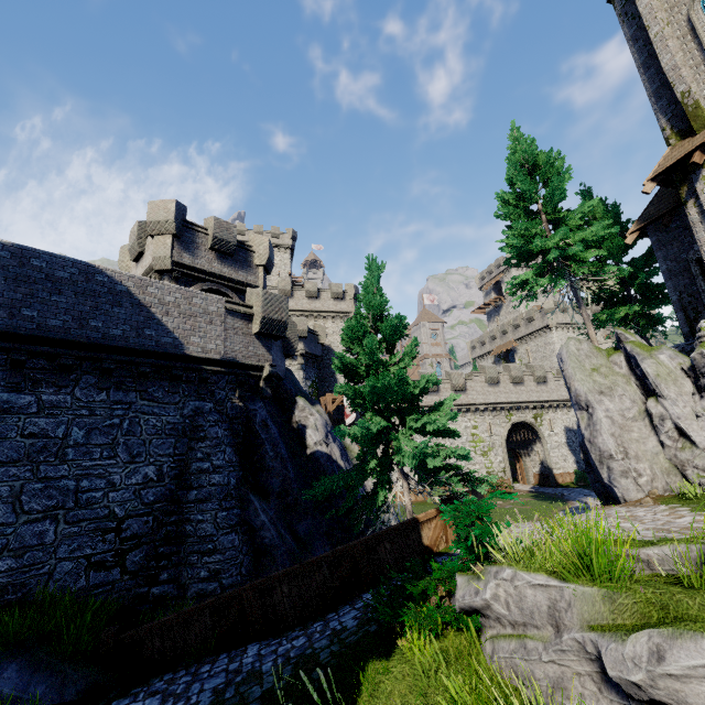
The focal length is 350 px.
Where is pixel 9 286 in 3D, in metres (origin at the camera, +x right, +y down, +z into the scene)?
(-9.16, -1.75, 9.41)

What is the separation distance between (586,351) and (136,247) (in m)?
22.2

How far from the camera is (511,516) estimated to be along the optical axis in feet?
74.8

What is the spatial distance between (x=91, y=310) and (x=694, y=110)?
69.2 feet

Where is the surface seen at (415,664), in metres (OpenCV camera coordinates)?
(0.92, 4.52, 5.11)

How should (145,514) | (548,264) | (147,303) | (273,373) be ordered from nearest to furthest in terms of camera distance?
1. (145,514)
2. (147,303)
3. (273,373)
4. (548,264)

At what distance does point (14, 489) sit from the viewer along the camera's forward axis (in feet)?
29.3

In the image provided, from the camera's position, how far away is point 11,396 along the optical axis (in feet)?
30.5

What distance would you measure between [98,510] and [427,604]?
9534 millimetres

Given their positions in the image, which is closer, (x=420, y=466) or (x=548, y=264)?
(x=420, y=466)

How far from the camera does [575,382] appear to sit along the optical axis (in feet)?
44.0

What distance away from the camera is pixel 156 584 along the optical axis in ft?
33.9

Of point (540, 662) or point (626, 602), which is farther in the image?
point (540, 662)

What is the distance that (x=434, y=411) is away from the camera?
12453mm

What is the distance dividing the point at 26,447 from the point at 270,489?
696 cm

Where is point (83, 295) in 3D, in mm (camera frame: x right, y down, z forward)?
(-8064, -1699, 10555)

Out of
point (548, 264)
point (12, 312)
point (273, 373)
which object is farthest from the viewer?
point (548, 264)

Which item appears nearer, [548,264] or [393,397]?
[393,397]

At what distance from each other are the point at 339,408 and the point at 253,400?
2436 centimetres

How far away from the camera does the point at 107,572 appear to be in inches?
387

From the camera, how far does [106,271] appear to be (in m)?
11.2

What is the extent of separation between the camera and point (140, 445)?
36.5ft

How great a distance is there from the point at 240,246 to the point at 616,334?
61.6 feet
